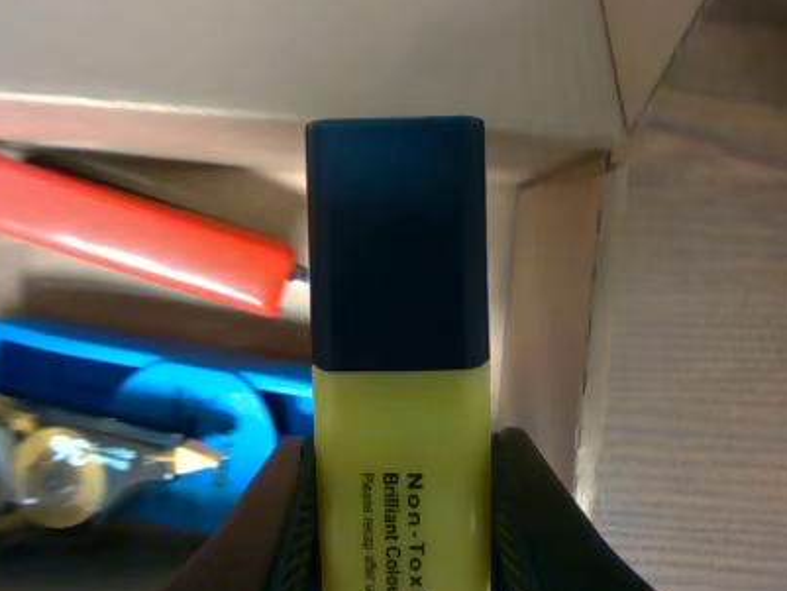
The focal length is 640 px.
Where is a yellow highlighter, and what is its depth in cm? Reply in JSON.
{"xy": [397, 197], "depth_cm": 7.7}
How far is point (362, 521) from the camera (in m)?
0.077
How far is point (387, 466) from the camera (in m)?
0.078
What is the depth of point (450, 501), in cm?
7.8
